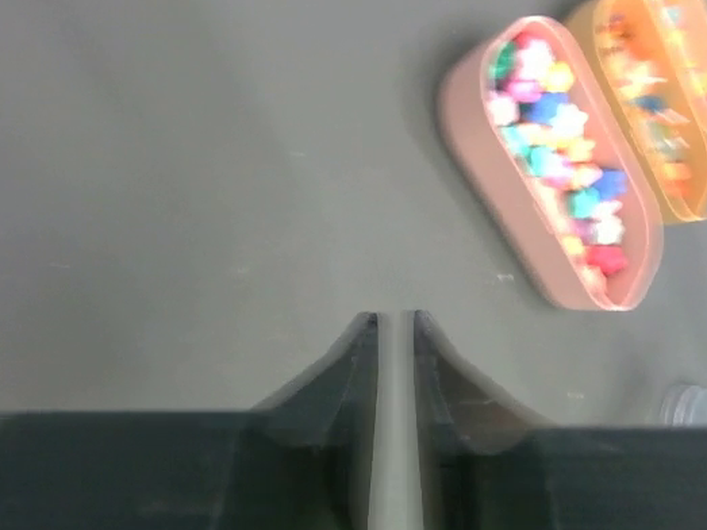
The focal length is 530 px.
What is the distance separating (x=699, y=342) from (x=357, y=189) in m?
0.39

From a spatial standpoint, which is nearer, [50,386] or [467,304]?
[50,386]

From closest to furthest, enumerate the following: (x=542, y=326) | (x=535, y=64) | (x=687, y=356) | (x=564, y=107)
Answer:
1. (x=535, y=64)
2. (x=564, y=107)
3. (x=542, y=326)
4. (x=687, y=356)

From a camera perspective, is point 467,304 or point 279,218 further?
point 467,304

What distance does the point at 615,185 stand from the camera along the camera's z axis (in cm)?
34.9

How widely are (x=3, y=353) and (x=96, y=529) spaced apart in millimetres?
189

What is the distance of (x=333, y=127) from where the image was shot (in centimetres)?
26.7

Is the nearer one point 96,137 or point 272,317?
point 96,137

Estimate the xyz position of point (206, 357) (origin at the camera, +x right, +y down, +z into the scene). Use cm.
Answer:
(-6.1, 3.8, 22.5)

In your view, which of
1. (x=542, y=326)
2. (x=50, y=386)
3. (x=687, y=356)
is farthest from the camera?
(x=687, y=356)

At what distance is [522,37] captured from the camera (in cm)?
30.5

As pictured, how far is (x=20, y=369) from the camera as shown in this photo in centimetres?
19.0

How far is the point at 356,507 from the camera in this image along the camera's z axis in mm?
83

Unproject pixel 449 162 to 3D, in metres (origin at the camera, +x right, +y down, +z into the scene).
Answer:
(0.057, -0.061, 0.309)

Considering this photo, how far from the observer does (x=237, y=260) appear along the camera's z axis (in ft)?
0.77

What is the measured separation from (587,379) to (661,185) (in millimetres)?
154

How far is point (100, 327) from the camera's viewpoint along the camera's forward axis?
20.5 centimetres

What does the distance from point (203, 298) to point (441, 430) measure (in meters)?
0.17

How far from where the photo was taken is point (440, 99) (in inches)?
12.17

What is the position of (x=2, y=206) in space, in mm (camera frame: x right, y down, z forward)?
(-122, -21, 191)

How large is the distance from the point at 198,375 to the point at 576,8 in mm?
388

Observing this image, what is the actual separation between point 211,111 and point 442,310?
15.9cm

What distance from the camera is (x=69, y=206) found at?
0.20 metres
